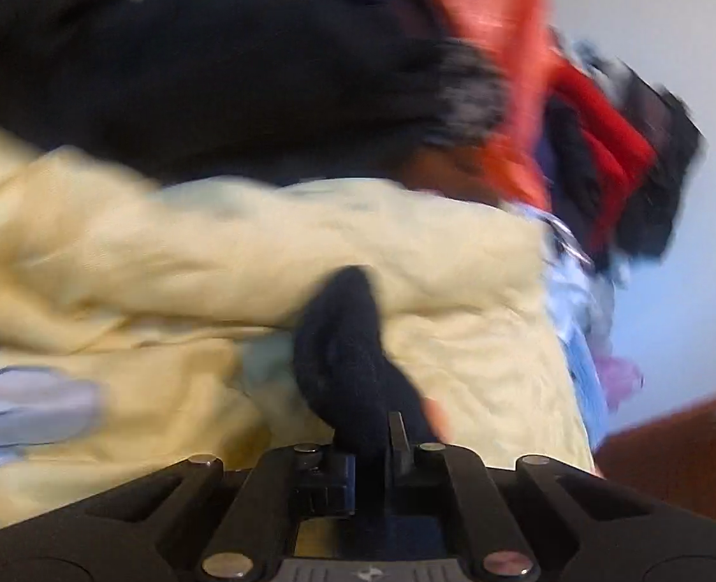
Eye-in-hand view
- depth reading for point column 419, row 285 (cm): 24.0
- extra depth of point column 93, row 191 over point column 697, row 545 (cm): 6.2
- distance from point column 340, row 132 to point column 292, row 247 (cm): 6.8
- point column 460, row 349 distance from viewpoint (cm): 27.1
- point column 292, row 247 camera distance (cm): 17.6
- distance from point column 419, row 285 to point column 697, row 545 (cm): 19.4
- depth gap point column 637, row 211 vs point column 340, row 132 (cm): 122.4
